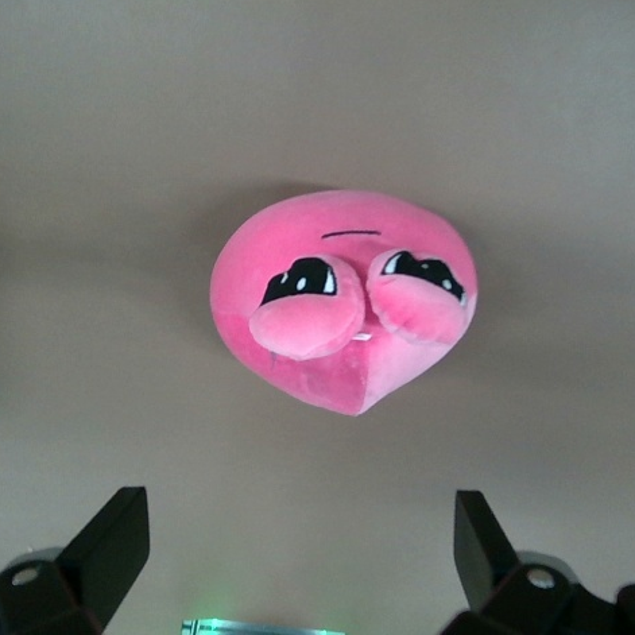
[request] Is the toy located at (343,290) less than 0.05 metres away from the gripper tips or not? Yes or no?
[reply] No.
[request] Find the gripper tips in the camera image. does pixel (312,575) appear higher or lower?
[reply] Lower.
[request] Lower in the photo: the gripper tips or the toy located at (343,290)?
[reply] The gripper tips.
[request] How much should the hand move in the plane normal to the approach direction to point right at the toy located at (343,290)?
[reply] Right 0.012 metres and up 0.060 metres.
